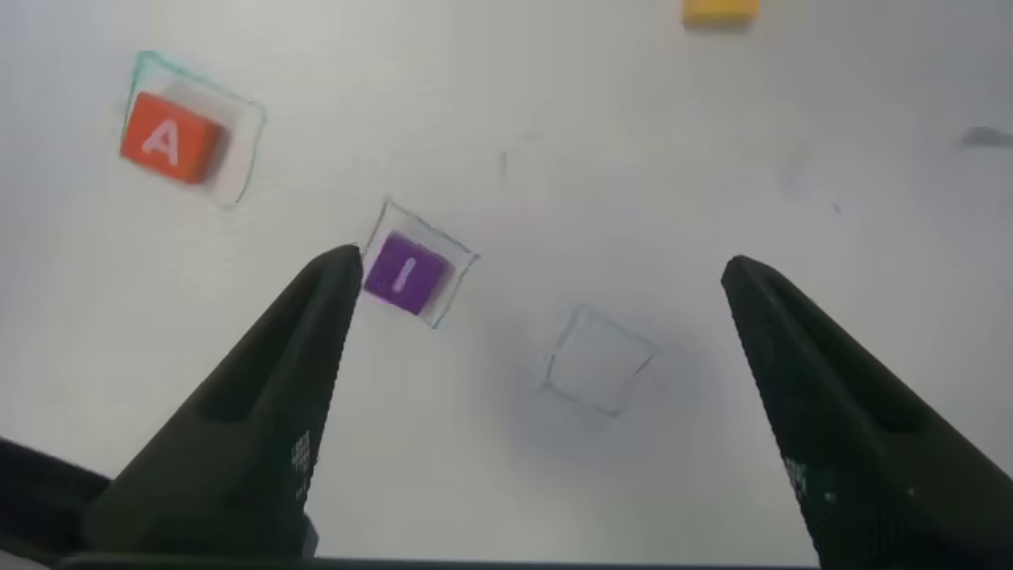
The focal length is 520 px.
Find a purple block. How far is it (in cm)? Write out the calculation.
Location: (409, 268)
Edges: (377, 259), (436, 288)
Size in the image = √((436 - 377)² + (288 - 259)²) = 66 px
Real size ≈ 3.1 cm
Distance from the camera = focal length × real size / size in the image = 520 × 3.1 / 66 = 24.4 cm
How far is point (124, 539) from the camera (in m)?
0.063
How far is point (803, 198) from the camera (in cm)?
26.7
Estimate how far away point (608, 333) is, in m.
0.275
